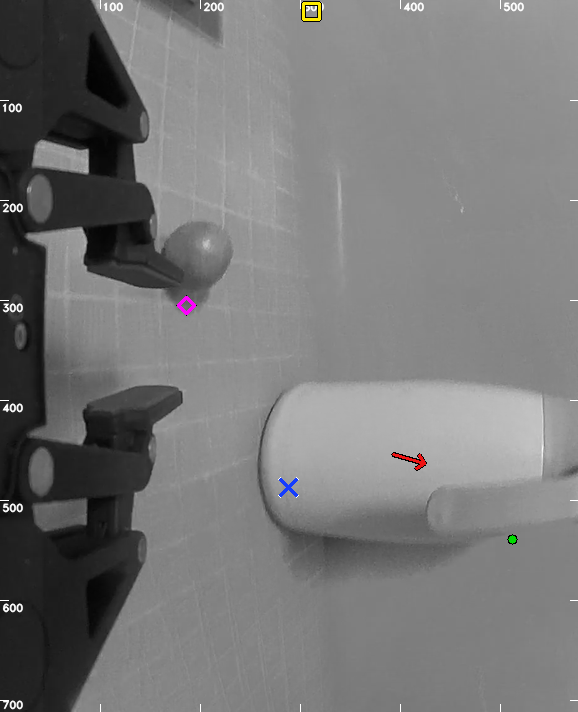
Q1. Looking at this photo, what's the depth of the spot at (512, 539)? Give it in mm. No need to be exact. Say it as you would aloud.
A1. three hundred eighty millimetres

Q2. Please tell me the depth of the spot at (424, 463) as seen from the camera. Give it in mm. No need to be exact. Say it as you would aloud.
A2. two hundred eighty-nine millimetres

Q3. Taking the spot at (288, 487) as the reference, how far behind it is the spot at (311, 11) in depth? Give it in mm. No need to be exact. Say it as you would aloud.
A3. one hundred forty millimetres

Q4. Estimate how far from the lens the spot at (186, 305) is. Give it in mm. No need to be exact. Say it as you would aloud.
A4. two hundred eighty-four millimetres

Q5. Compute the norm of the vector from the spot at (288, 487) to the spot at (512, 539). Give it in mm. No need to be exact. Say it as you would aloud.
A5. two hundred thirty-one millimetres

